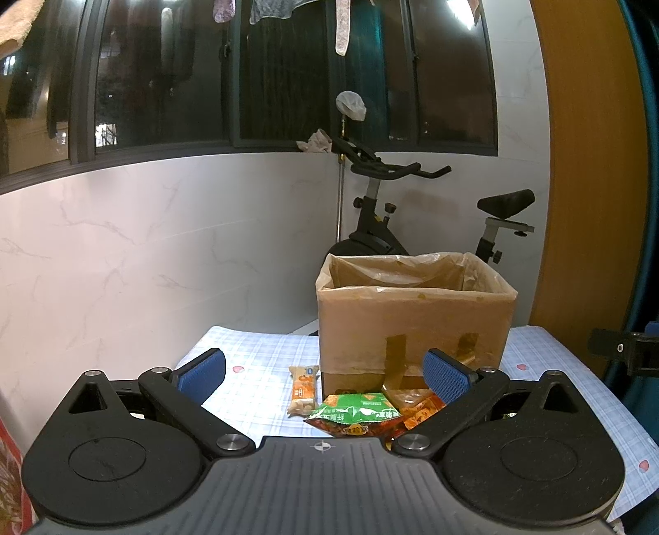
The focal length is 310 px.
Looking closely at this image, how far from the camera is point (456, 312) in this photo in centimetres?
40.9

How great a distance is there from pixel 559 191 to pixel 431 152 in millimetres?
975

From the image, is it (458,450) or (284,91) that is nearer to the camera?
(458,450)

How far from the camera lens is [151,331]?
1.08 m

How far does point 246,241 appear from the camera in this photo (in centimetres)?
137.7

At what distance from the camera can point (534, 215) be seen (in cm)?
115.0

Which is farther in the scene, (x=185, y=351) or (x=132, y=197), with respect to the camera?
(x=185, y=351)

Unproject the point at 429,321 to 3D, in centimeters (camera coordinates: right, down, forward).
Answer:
(13.8, 6.2, 41.8)

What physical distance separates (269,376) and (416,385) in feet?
0.98

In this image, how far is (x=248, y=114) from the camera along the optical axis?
140.3 centimetres

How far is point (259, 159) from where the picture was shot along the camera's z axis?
1.36m

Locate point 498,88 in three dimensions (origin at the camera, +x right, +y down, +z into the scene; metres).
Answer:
(0.784, -0.884, 1.099)

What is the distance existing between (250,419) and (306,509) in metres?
0.49

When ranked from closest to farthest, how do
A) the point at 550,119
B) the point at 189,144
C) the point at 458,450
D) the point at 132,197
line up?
the point at 458,450 → the point at 550,119 → the point at 132,197 → the point at 189,144

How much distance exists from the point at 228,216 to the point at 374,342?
1050 mm

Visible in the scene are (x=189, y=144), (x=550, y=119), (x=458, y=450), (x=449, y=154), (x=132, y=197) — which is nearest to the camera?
(x=458, y=450)

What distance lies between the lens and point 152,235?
103.2 cm

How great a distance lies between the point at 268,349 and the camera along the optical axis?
695 millimetres

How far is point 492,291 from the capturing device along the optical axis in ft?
1.50

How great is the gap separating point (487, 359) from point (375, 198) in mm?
1090

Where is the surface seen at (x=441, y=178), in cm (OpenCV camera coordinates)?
(55.0, -48.8, 143.2)

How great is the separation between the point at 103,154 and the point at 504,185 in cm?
174.3

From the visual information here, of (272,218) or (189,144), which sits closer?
(189,144)
